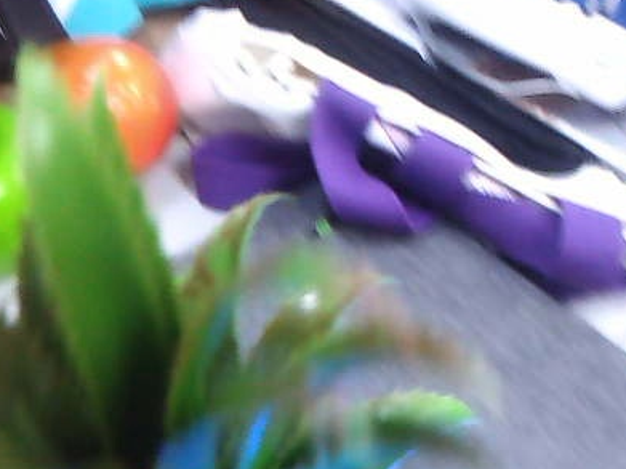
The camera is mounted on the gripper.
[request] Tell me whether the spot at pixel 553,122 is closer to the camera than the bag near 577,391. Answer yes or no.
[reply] No
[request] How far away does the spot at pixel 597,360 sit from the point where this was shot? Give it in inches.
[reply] 13.3
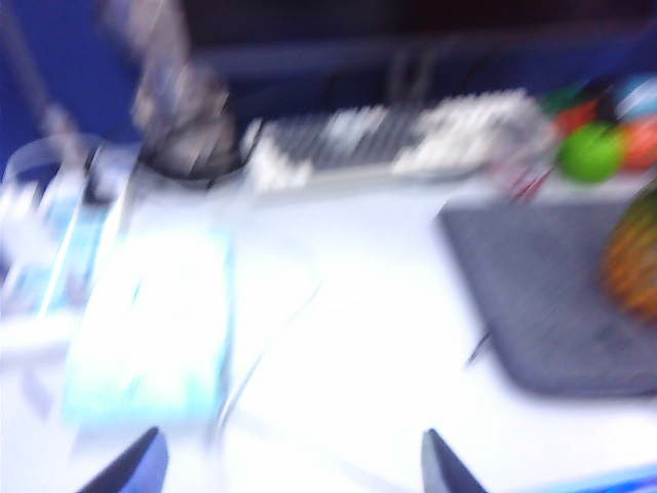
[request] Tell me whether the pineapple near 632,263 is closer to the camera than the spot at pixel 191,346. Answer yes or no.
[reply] No
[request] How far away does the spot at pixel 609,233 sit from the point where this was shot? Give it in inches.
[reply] 20.8
